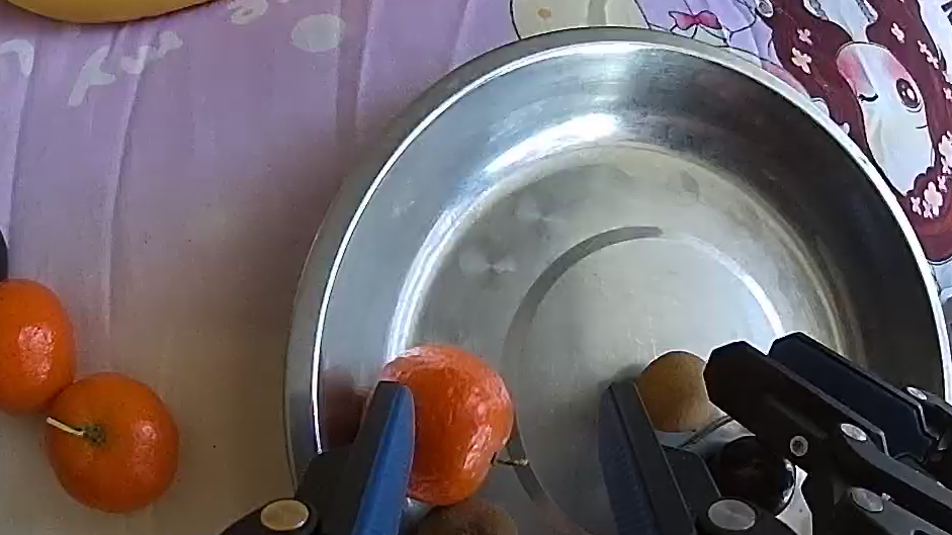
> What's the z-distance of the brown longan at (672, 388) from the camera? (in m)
0.184
